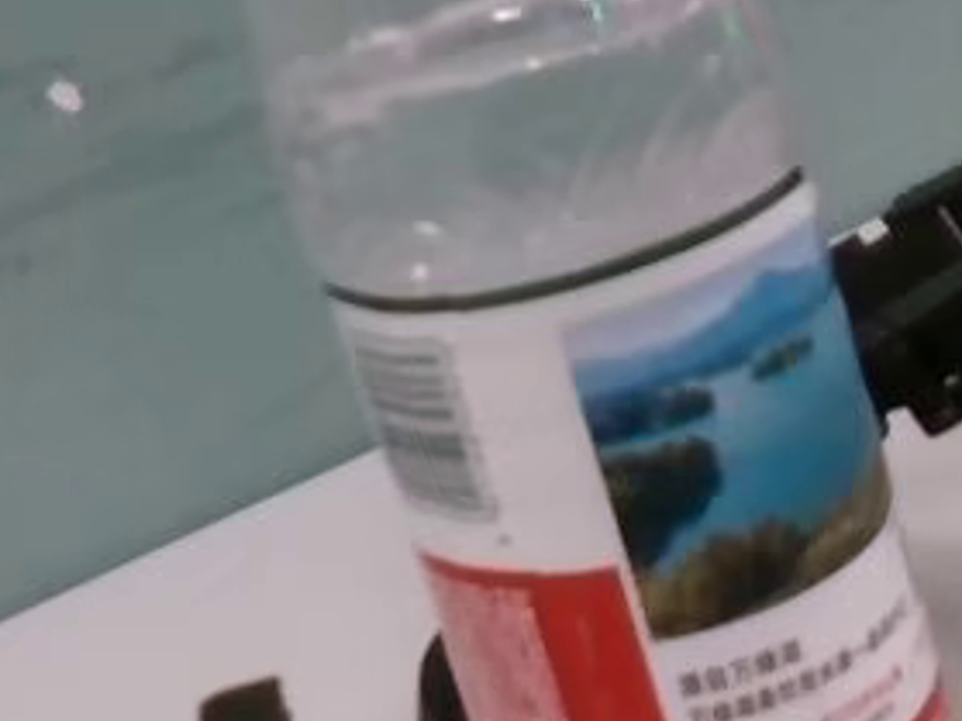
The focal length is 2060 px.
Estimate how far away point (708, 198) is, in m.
0.240
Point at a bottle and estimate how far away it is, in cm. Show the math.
Location: (553, 201)
Edges: (295, 206), (772, 56)
Size in pixels = √((772 - 295)² + (206 - 56)²) = 500 px
Actual size ≈ 6.0 cm
Depth = focal length · actual size / size in pixels = 2060 · 6.0 / 500 = 24.7 cm
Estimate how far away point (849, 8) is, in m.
0.640
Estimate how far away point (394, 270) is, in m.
0.250
